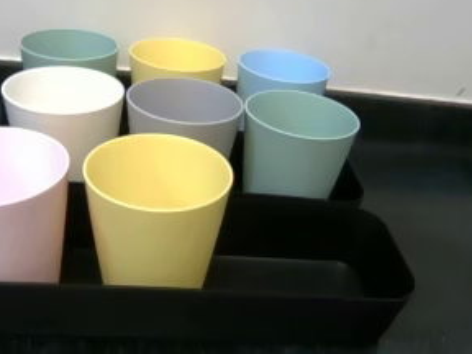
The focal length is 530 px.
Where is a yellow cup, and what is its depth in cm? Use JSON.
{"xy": [158, 177], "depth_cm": 32.0}
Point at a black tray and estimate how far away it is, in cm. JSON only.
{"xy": [310, 281], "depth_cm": 35.8}
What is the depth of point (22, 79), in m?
0.361
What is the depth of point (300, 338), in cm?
30.6
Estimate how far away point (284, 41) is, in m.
0.528
